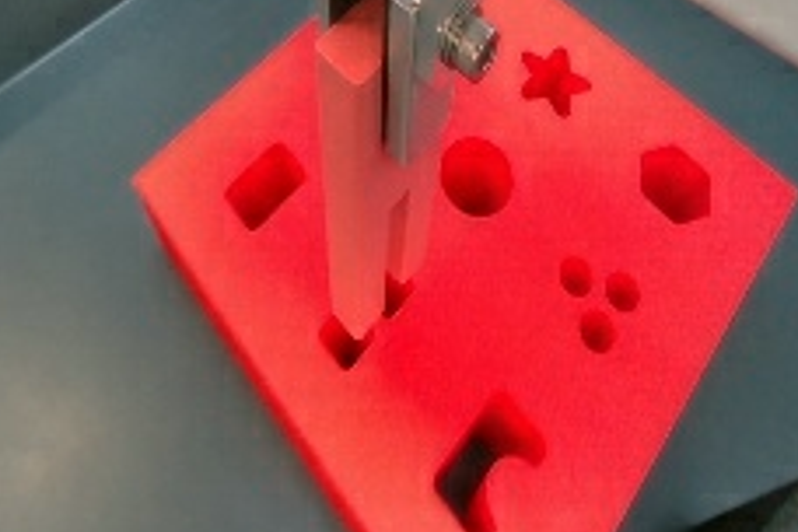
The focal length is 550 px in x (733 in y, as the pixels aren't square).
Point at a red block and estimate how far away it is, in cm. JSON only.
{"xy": [596, 236], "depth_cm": 24.7}
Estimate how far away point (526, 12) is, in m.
0.307
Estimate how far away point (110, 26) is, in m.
0.376
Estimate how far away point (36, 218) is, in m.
0.312
